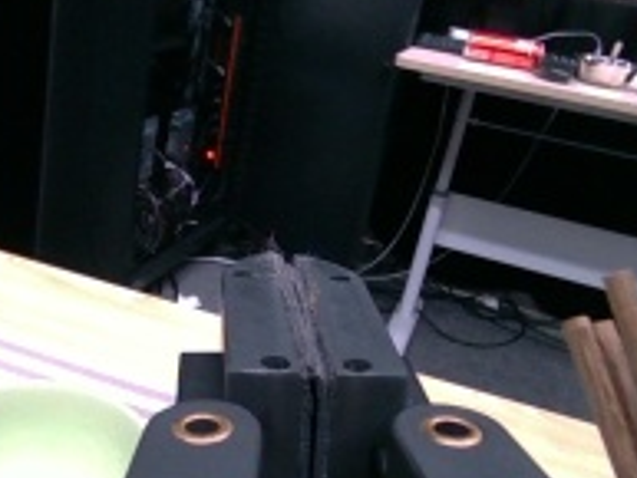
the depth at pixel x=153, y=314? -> 57.9 cm
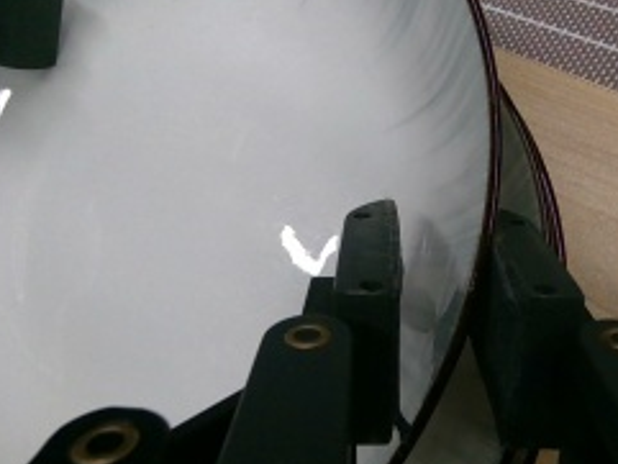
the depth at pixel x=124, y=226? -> 17.3 cm
